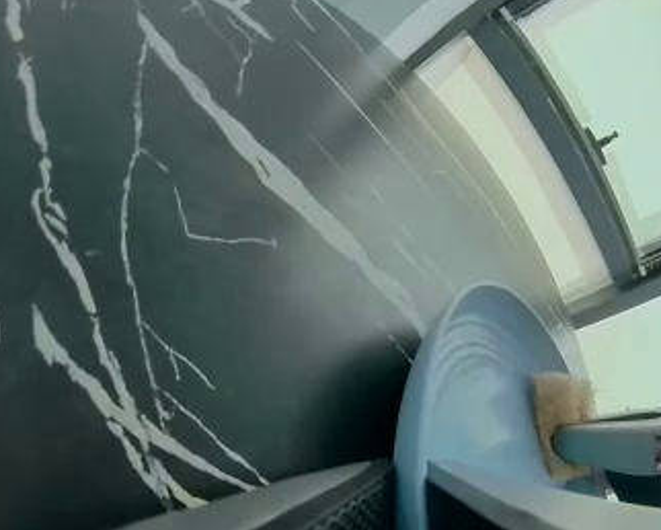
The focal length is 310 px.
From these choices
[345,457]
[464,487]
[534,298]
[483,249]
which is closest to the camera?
[464,487]

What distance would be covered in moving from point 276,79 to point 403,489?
0.229 metres

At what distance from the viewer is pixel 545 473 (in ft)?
0.513

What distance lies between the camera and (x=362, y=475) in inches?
3.41

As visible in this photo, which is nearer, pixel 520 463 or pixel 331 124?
pixel 520 463

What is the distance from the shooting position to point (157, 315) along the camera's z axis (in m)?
0.086

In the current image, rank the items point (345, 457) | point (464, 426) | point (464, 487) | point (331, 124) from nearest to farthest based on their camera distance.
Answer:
point (464, 487), point (345, 457), point (464, 426), point (331, 124)

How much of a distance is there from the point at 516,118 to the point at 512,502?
905mm

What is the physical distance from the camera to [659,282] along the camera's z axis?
613 mm

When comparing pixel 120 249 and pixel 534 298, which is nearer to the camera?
pixel 120 249

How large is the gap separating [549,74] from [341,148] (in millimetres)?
754

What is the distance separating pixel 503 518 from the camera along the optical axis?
2.10 inches

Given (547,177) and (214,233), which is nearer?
(214,233)

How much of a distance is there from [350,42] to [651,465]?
495mm

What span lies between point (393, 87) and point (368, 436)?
0.393 metres

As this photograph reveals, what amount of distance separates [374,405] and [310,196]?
10.2 centimetres

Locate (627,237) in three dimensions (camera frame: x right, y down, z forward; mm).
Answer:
(849, -116, 659)

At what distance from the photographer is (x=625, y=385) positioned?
35.97 inches

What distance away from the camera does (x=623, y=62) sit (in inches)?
20.39

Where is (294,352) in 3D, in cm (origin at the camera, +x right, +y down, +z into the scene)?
(-1.3, 3.0, 10.7)

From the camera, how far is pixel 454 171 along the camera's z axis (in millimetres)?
361

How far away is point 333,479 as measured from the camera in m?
0.085

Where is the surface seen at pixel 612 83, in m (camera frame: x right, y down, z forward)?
(0.689, -0.516, 0.558)
